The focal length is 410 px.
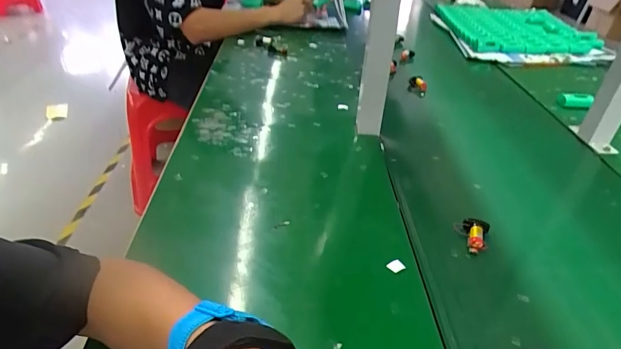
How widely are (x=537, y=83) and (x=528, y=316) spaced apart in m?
0.799

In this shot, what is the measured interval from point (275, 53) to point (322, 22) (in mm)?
353

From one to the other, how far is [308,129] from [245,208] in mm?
269

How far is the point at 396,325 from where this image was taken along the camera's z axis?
0.418 meters

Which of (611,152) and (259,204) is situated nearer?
(259,204)

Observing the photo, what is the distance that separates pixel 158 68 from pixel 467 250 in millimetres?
1005

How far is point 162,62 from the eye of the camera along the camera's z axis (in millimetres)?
1190

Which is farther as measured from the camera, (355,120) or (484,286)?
(355,120)

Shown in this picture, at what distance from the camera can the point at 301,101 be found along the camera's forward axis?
83.1 centimetres

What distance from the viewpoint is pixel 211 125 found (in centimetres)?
70.3

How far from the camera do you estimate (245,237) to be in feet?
1.633

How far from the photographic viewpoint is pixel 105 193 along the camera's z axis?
1613 mm

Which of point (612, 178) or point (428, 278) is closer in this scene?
point (428, 278)

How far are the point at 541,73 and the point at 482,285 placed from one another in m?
0.801

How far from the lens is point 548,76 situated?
1.043m

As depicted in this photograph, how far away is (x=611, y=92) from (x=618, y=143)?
120 millimetres

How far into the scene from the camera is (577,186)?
801 mm

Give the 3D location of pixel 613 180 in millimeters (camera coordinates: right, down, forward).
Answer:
(504, 10, 678)

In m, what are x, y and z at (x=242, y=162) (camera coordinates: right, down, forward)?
(-0.105, -0.019, 0.625)

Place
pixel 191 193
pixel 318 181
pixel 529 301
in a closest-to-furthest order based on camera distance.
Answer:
pixel 529 301, pixel 191 193, pixel 318 181

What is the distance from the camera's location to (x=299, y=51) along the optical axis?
1023 millimetres

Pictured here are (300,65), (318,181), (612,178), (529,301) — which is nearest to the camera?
(529,301)

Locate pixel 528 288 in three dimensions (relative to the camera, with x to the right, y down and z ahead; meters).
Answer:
(0.262, 0.138, 0.489)
